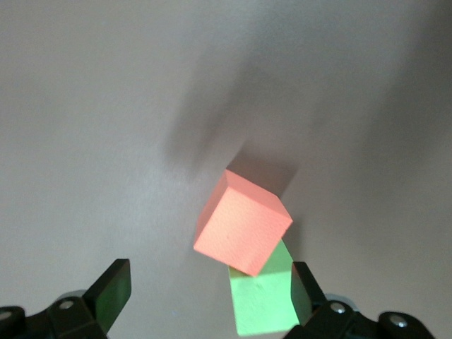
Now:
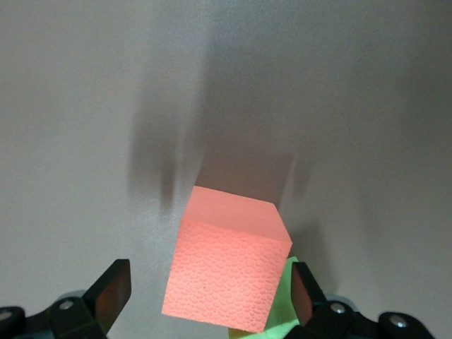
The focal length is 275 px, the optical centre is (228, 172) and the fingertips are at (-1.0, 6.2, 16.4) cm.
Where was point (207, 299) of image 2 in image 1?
[227, 245]
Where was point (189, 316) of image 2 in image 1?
[211, 255]
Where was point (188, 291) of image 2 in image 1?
[216, 236]
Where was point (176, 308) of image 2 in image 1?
[204, 248]
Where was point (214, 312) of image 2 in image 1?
[228, 255]
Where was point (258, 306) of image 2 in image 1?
[258, 257]
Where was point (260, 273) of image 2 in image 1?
[266, 235]
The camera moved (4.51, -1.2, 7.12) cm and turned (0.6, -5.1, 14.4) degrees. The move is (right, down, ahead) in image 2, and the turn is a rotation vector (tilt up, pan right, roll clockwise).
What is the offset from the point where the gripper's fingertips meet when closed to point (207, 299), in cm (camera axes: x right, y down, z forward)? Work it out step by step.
In image 1: (227, 245)
Lens distortion: small
Without the rotation = (227, 245) rotated by (-0.6, 5.1, -14.4) degrees = (270, 243)
Parallax in x = 270 − 207 = 63 px
Pixels from centre = 270 − 228 = 42 px
Depth = (focal length × move right − pixels from centre × move ahead) / parallax = (275 × 4.51 − 42 × 7.12) / 63 = (1240.25 − 299.04) / 63 = 941.21 / 63 = 14.9 cm
Right of the camera = (x − centre x) × depth / focal length = (207 − 228) × 14.9 / 275 = -1.1 cm
Down from the camera = (y − centre y) × depth / focal length = (299 − 172) × 14.9 / 275 = 6.9 cm
Offset = (right, down, depth) − fingertips = (-1.1, 6.9, 14.9) − (-1.0, 6.2, 16.4) = (-0.1, 0.7, -1.5) cm
Between the fingers? yes
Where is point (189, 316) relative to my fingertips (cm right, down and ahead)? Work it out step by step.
In image 1: (211, 255)
Lens distortion: small
Without the rotation = (211, 255) rotated by (-0.6, 5.1, -14.4) degrees = (257, 257)
Parallax in x = 257 − 189 = 68 px
Pixels from centre = 257 − 228 = 29 px
Depth = (focal length × move right − pixels from centre × move ahead) / parallax = (275 × 4.51 − 29 × 7.12) / 68 = (1240.25 − 206.48) / 68 = 1033.77 / 68 = 15.2 cm
Right of the camera = (x − centre x) × depth / focal length = (189 − 228) × 15.2 / 275 = -2.2 cm
Down from the camera = (y − centre y) × depth / focal length = (316 − 172) × 15.2 / 275 = 8.0 cm
Offset = (right, down, depth) − fingertips = (-2.2, 8.0, 15.2) − (-1.0, 6.2, 16.4) = (-1.2, 1.8, -1.2) cm
Between the fingers? maybe
